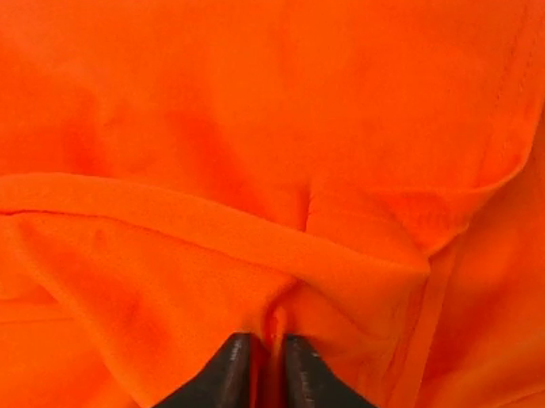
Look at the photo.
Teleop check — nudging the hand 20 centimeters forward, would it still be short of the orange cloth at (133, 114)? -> No
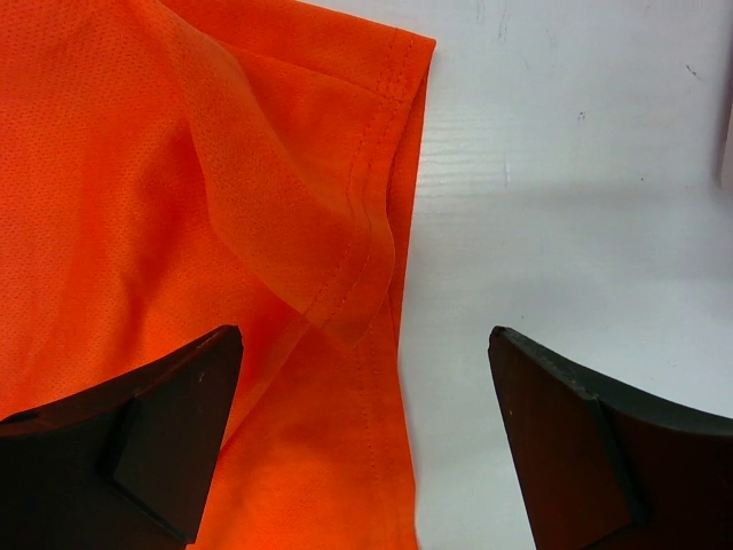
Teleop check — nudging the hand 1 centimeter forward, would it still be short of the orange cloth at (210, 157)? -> Yes
